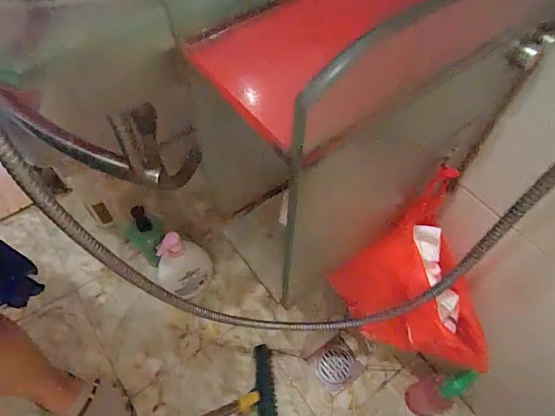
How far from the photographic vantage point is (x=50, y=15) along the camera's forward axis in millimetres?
309

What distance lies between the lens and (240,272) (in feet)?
3.389

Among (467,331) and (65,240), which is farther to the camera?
(65,240)

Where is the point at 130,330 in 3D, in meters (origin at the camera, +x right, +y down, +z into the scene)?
(-0.334, 0.278, 0.878)

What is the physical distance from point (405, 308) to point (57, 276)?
0.833 metres

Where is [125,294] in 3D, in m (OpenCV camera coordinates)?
(-0.379, 0.217, 0.965)

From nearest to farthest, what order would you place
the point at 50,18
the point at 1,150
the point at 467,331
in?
the point at 1,150
the point at 50,18
the point at 467,331

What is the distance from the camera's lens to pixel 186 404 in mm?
830

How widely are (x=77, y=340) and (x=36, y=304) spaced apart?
0.431 feet

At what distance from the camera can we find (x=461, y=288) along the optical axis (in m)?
0.568

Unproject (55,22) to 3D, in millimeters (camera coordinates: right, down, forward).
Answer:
(-180, -151, 313)

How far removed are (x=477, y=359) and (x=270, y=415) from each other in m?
0.451

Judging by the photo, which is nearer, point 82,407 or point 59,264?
point 82,407

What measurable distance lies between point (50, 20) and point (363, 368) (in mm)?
860

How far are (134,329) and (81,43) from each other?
2.315ft

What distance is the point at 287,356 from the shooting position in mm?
882

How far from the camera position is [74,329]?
0.914m

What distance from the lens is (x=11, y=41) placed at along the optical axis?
1.057 ft

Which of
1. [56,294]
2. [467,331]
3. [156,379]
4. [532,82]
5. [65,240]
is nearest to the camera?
[532,82]

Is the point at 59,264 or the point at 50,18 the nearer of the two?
the point at 50,18

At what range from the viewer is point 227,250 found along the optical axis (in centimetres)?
102.4

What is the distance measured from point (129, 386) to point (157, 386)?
0.060 m

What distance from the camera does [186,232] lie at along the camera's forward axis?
1.019m
